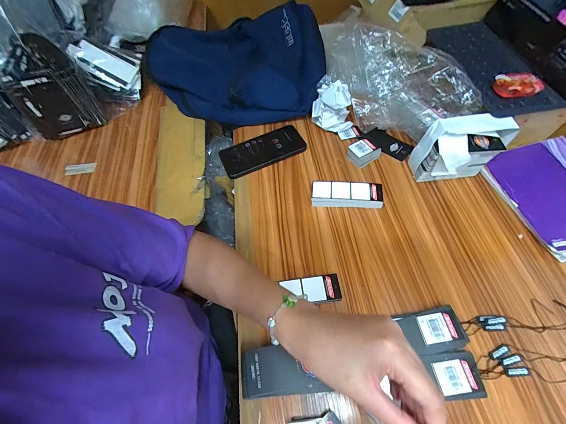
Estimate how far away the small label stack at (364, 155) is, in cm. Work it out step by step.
Opposite edges: (354, 164), (380, 148)
Actual size across the line of sight ~ 6.0 cm
Size in pixels = sqrt((380 - 354)**2 + (164 - 148)**2) = 31 px
Focal length ~ 270 px
Distance = focal length * actual size / size in pixels = 270 * 6.0 / 31 = 52.3 cm
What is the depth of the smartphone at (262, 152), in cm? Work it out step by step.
Opposite edges: (223, 166), (300, 135)
Actual size across the line of sight ~ 17.0 cm
Size in pixels = sqrt((300 - 223)**2 + (166 - 135)**2) = 83 px
Distance = focal length * actual size / size in pixels = 270 * 17.0 / 83 = 55.3 cm
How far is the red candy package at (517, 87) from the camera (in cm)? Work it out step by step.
Opposite edges: (491, 87), (544, 84)
Actual size across the line of sight ~ 8.5 cm
Size in pixels = sqrt((544 - 491)**2 + (87 - 84)**2) = 53 px
Distance = focal length * actual size / size in pixels = 270 * 8.5 / 53 = 43.3 cm
